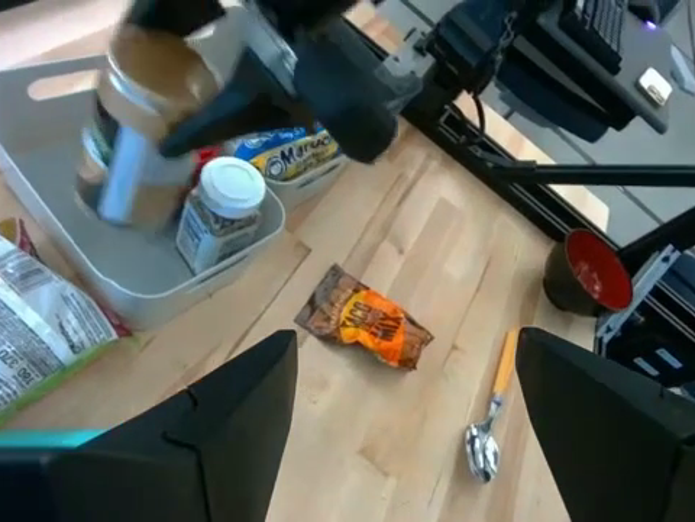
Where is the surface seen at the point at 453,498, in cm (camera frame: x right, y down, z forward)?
(9.4, 20.8, 40.4)

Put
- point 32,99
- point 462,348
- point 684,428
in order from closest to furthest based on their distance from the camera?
point 684,428 < point 32,99 < point 462,348

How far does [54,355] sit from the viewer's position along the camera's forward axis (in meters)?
0.292

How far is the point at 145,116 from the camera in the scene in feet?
0.753

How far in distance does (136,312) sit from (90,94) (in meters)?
0.195

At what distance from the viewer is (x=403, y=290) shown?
495mm

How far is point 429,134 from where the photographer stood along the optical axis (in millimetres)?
646

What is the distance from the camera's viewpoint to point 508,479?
0.437 m

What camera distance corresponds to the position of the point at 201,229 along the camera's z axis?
346mm

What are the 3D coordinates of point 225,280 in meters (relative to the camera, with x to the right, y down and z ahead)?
(-0.097, 0.016, 0.378)

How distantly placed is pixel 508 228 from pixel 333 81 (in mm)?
487

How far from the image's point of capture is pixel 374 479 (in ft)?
1.253

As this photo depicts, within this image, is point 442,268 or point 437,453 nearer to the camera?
point 437,453

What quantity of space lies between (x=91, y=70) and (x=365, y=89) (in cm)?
30.4

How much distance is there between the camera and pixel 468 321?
0.514m

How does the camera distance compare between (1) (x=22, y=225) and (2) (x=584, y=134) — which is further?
(2) (x=584, y=134)

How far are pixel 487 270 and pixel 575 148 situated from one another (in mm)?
2207

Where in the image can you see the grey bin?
(118, 283)
